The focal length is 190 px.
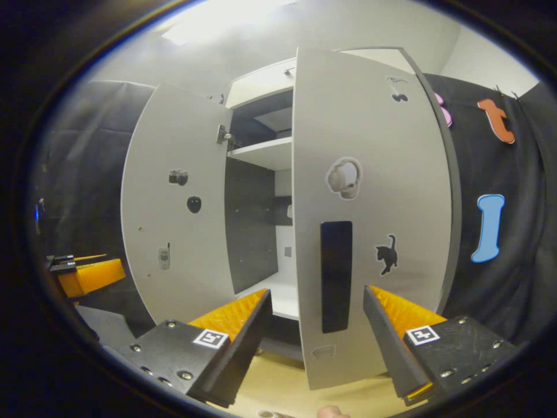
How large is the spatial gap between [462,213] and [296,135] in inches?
25.80

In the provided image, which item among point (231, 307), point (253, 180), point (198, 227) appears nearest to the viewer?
point (231, 307)

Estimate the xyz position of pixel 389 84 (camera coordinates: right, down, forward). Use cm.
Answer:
(17.5, -25.2, 20.9)

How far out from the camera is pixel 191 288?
1.255 ft

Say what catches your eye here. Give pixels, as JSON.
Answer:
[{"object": "long black handle", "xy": [336, 276]}]

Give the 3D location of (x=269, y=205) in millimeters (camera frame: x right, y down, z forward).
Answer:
(-36, -14, 721)

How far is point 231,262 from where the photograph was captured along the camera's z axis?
0.534 m

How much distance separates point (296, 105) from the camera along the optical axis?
20.7 centimetres

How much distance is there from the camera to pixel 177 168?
0.369 m

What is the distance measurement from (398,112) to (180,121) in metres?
0.447

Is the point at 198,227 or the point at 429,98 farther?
the point at 198,227

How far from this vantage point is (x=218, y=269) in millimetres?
473

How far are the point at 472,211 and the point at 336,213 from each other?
622mm

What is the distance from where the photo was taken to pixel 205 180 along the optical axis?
44.7cm

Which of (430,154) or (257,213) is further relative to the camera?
(257,213)

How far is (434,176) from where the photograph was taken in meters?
0.205

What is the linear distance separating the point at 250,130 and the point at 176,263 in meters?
0.511

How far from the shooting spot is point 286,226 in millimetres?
720
